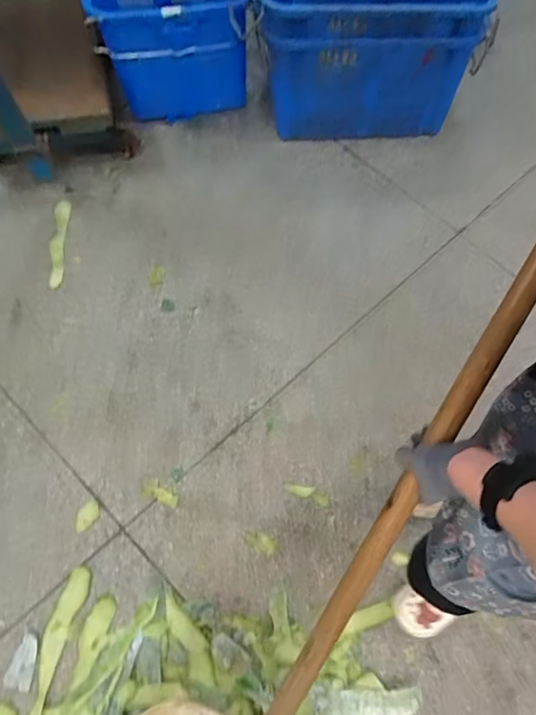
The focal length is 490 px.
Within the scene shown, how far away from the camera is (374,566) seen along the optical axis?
573 mm

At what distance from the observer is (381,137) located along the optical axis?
182.3cm

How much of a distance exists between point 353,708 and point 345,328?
0.97 m

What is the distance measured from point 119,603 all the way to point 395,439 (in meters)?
0.78

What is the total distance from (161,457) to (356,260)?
2.821 feet

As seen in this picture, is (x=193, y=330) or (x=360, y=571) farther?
(x=193, y=330)

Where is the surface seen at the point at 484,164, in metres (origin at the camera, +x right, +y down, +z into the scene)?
(0.795, -0.694, 1.759)

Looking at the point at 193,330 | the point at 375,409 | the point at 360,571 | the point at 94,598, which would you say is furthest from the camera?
the point at 193,330

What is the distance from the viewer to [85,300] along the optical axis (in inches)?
59.88

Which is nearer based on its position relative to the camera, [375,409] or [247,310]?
[375,409]

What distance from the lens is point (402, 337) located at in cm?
142.5

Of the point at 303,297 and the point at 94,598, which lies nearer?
the point at 94,598

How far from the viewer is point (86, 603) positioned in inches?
44.24

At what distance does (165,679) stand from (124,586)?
0.22 meters

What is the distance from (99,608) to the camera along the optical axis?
3.669ft

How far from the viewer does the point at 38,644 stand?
108.7 centimetres

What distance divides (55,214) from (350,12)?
1075 millimetres

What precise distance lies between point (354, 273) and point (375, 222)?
0.739 feet

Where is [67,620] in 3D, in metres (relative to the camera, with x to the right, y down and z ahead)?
(-0.440, 0.592, 1.103)

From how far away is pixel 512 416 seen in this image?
0.61m

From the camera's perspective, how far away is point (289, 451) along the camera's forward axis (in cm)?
127.8

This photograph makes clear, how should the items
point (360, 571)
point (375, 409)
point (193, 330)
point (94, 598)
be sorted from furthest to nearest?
point (193, 330), point (375, 409), point (94, 598), point (360, 571)

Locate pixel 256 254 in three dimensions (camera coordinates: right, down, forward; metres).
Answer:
(-0.025, -0.324, 1.626)
